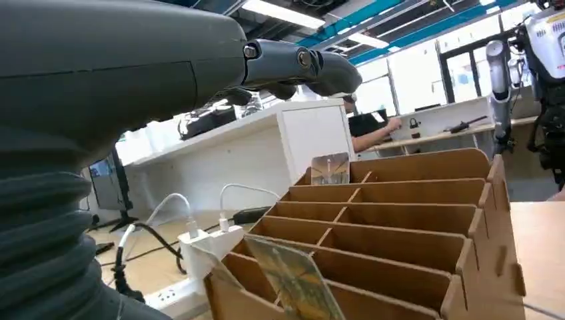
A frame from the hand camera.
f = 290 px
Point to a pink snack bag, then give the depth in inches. No pink snack bag in this image.
Find the distance between the card at [294, 283] and the camera. 5.8 inches.
